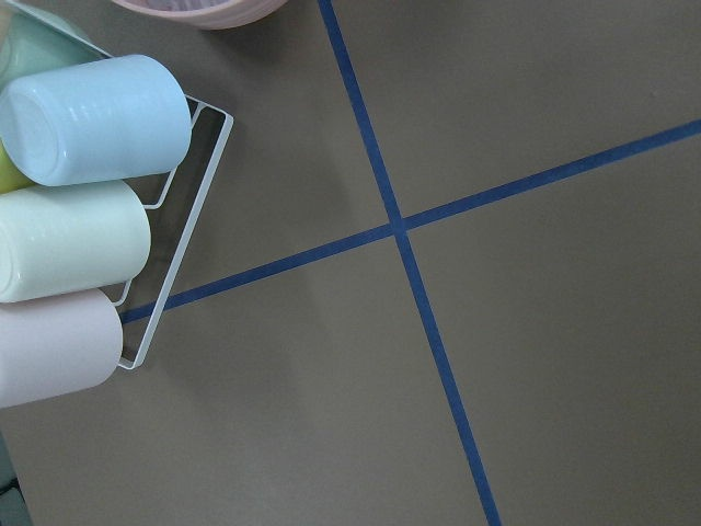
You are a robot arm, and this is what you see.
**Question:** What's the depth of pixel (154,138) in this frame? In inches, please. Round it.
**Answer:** About 13 in.

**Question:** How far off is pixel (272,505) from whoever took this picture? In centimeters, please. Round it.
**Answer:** Somewhere near 44 cm.

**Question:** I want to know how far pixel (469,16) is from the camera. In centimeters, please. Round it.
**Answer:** 39 cm from the camera.

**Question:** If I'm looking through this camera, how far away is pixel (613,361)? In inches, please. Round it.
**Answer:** About 15 in.

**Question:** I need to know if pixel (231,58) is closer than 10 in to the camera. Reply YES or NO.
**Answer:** NO

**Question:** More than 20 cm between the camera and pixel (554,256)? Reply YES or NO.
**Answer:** YES

